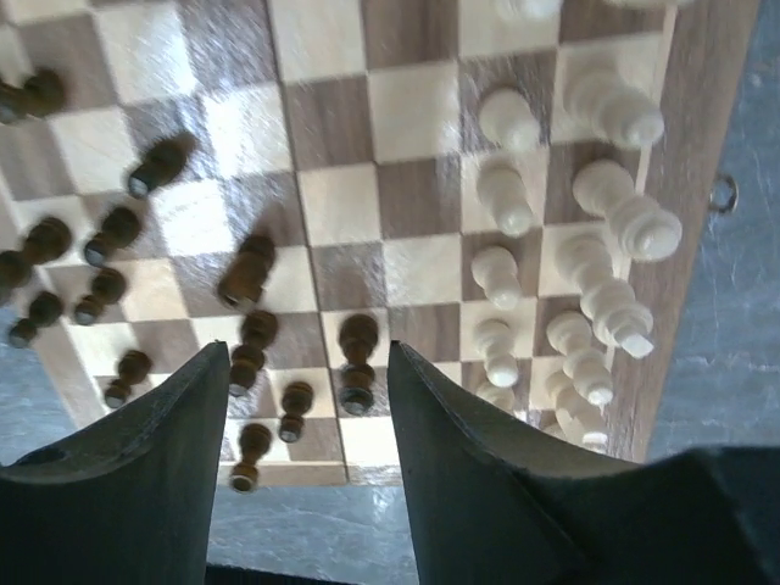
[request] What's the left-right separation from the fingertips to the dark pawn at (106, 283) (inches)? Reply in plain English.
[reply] The TCP must translate sideways to align with the dark pawn at (106, 283), by 3.3 inches left.
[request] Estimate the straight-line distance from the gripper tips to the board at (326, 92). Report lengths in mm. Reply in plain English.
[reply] From the end effector fingertips to the board at (326, 92) it is 90 millimetres.
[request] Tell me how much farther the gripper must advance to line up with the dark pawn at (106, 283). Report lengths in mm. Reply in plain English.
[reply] Depth-wise, along the approach, the dark pawn at (106, 283) lies in front of the fingers by 62 millimetres.
